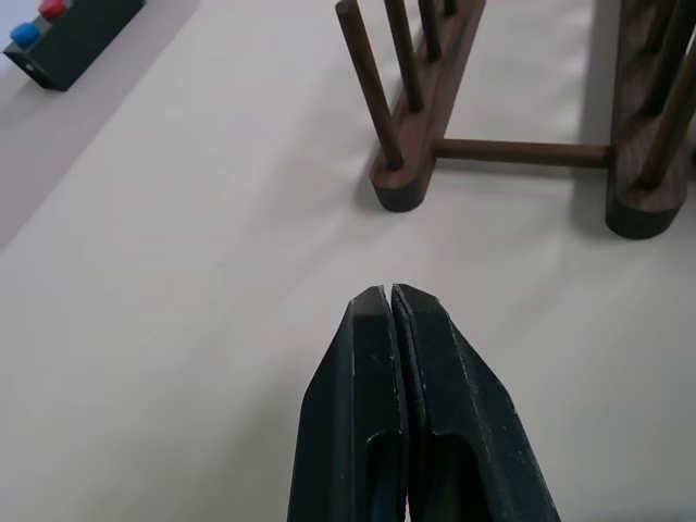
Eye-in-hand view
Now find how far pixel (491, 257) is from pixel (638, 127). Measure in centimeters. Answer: about 7.6 cm
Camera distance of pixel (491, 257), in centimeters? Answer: about 17.4 cm
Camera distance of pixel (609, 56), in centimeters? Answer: about 21.2 cm
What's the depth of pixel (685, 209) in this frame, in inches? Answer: about 6.5 in
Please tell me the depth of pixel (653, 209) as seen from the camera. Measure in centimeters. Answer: about 14.9 cm
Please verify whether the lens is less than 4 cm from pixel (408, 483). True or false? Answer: false
